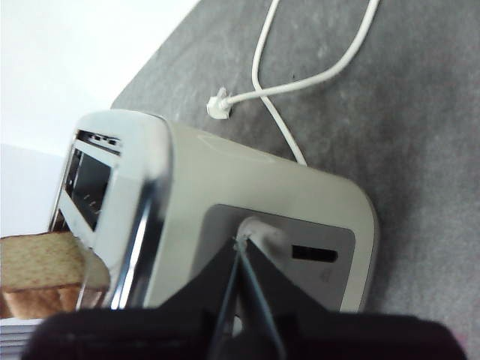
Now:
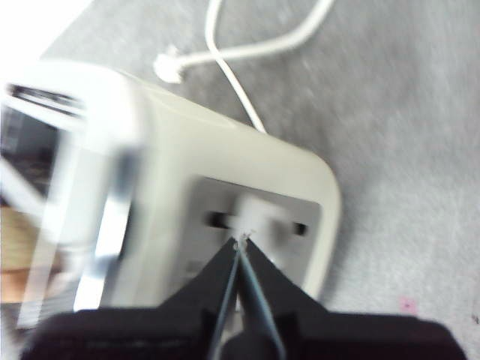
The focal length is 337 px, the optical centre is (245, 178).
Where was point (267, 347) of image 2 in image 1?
on the gripper
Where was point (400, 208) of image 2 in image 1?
[443, 236]
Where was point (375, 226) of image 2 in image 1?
[417, 255]
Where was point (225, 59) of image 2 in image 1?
[268, 95]
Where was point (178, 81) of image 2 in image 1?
[225, 117]
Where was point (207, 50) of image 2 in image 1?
[252, 88]
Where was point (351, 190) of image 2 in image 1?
[391, 217]
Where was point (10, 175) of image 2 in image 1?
[73, 205]
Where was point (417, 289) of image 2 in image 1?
[465, 325]
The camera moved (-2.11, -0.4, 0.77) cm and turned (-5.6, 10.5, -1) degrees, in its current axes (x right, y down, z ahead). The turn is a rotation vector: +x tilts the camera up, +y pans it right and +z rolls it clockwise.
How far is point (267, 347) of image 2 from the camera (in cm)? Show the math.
Match in image 1: it moves with the camera, so can't triangulate
Depth by eye ≈ 8.1 cm
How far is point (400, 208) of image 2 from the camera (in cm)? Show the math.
Match in image 1: (443, 236)
Lens distortion: small
Without the rotation = (443, 236) rotated by (5.6, -10.5, 1) degrees = (365, 202)
Shift in x = 365 - 400 = -35 px
Pixels from centre = 365 - 245 = 120 px
Depth = (focal length · move right - pixels from centre · move ahead) / shift = (337 · (-2.11) - 120 · 0.77) / (-35) = (-711.07 - 92.4) / (-35) = -803.47 / (-35) = 23.0 cm
